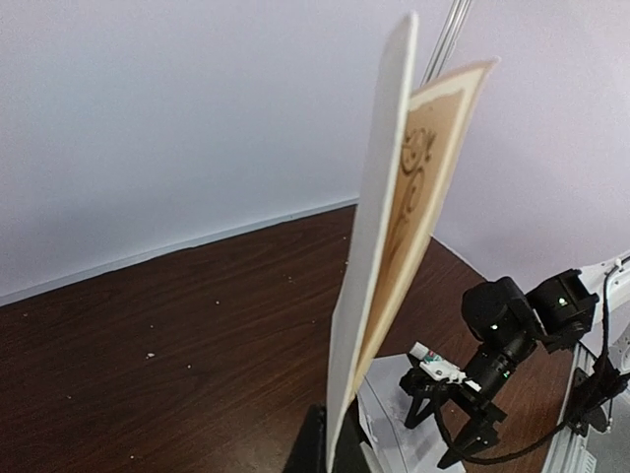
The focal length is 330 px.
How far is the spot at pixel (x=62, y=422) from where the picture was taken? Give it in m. approximately 0.266 m
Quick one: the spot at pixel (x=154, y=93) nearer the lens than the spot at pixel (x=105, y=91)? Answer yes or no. no
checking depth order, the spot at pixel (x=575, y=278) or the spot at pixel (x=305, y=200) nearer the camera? the spot at pixel (x=575, y=278)
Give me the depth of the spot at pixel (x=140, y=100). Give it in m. approximately 0.380 m
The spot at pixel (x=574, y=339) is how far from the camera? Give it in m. approximately 0.301 m
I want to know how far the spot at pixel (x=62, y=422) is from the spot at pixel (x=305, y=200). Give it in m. approximately 0.661 m
